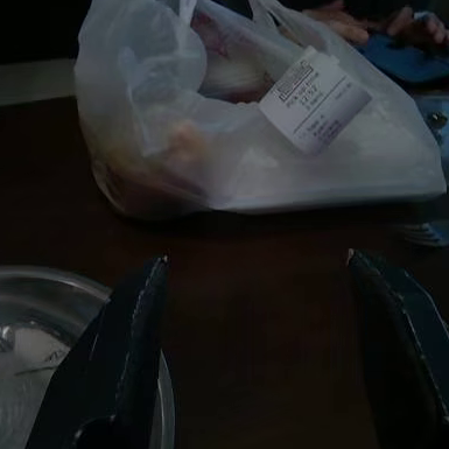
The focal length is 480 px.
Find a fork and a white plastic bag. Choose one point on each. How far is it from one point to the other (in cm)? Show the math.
Fork: at (440, 233), depth ≈ 34.0 cm
White plastic bag: at (175, 152), depth ≈ 31.3 cm
Difference in the image plane ≈ 19.5 cm
Depth difference = 34.0 - 31.3 = 2.7 cm
Distance = sqrt(difference in the image plane^2 + depth difference^2) = sqrt(19.5^2 + 2.7^2) = 19.7 cm
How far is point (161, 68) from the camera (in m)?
0.342
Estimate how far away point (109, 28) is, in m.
0.343
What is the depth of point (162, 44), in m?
0.350
